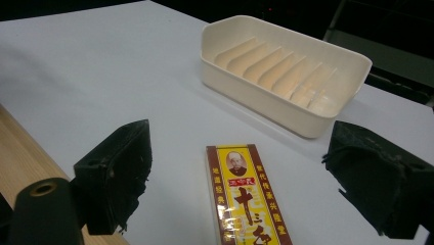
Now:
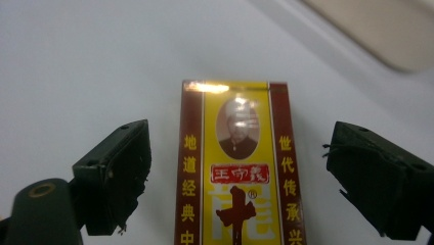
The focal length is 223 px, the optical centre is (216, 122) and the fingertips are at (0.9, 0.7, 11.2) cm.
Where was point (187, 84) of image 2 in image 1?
[208, 147]
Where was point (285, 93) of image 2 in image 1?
[254, 147]
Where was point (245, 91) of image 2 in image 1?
[236, 148]
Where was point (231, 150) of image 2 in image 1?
[235, 172]
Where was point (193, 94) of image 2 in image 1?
[212, 151]
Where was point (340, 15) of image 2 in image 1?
[273, 116]
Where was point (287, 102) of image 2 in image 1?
[256, 151]
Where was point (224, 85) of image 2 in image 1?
[226, 146]
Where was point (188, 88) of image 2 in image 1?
[209, 149]
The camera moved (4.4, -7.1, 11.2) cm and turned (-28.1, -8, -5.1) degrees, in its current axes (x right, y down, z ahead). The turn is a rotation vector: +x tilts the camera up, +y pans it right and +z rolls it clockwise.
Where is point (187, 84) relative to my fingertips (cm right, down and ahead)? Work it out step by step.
Match in image 1: (208, 147)
Lens distortion: small
Without the rotation = (208, 147) rotated by (28.1, 8, 5.1) degrees = (243, 34)
Shift in x = 243 - 187 = 56 px
Pixels from centre = 243 - 216 = 27 px
Depth = (focal length * move right - pixels from centre * move ahead) / shift = (223 * 4.4 - 27 * 11.2) / 56 = (981.2 - 302.4) / 56 = 678.8 / 56 = 12.1 cm
Right of the camera = (x - centre x) * depth / focal length = (187 - 216) * 12.1 / 223 = -1.6 cm
Down from the camera = (y - centre y) * depth / focal length = (84 - 122) * 12.1 / 223 = -2.1 cm
Offset = (right, down, depth) - fingertips = (-1.6, -2.1, 12.1) - (0.9, 0.7, 11.2) = (-2.5, -2.8, 0.9) cm
Would the fingertips close on that exact spot? no
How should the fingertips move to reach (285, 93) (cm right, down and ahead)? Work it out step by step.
Match in image 1: (254, 147)
Lens distortion: small
Without the rotation = (254, 147) rotated by (28.1, 8, 5.1) degrees = (294, 37)
Shift in y = 37 - 93 = -56 px
Pixels from centre = 37 - 122 = -85 px
Depth = (focal length * move down - pixels from centre * move ahead) / shift = (223 * (-7.1) - (-85) * 11.2) / (-56) = (-1583.3 - (-952)) / (-56) = -631.3 / (-56) = 11.3 cm
Right of the camera = (x - centre x) * depth / focal length = (285 - 216) * 11.3 / 223 = 3.5 cm
Down from the camera = (y - centre y) * depth / focal length = (93 - 122) * 11.3 / 223 = -1.5 cm
Offset = (right, down, depth) - fingertips = (3.5, -1.5, 11.3) - (0.9, 0.7, 11.2) = (2.6, -2.2, 0.1) cm
Would the fingertips close on that exact spot? no
